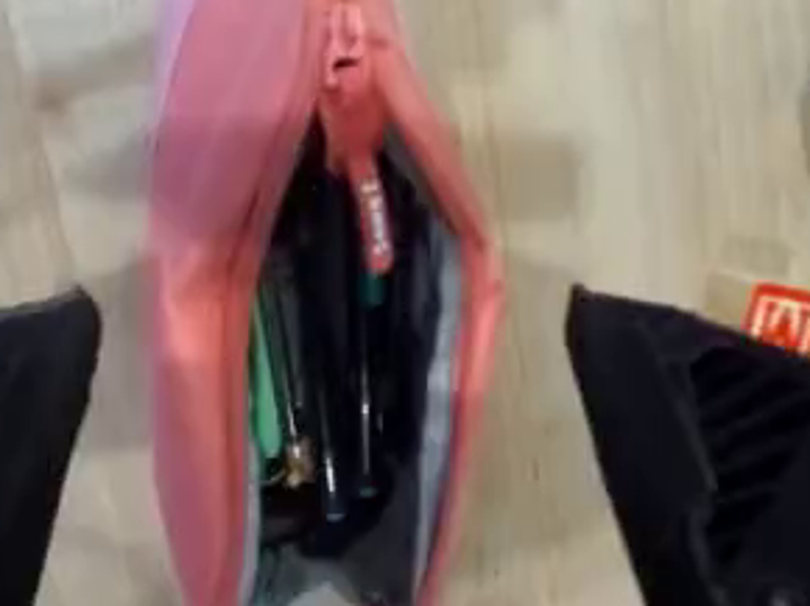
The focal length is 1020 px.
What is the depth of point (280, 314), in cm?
34.4
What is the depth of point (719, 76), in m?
0.379
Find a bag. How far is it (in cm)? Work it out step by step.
Pixel: (325, 272)
Edge pixels: (148, 271), (494, 261)
Apparent size = √((494 - 148)² + (271 - 261)²) = 346 px
Actual size ≈ 10.6 cm
Distance from the camera = focal length × actual size / apparent size = 1020 × 10.6 / 346 = 31.2 cm
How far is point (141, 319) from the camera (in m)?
0.367
